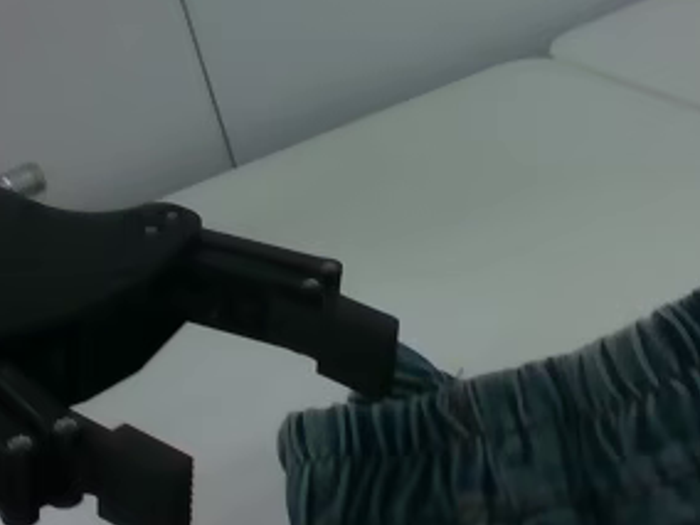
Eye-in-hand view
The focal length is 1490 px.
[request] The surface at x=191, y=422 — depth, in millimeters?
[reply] It's about 602 mm away.
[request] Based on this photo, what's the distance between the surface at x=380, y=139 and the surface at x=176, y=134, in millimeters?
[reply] approx 122 mm
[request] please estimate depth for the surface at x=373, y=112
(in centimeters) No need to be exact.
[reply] 90 cm.
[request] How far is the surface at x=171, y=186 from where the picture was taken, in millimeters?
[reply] Roughly 869 mm.
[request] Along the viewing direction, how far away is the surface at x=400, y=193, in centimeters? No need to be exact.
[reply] The depth is 75 cm.
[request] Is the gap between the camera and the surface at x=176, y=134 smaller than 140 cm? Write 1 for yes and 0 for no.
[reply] 1
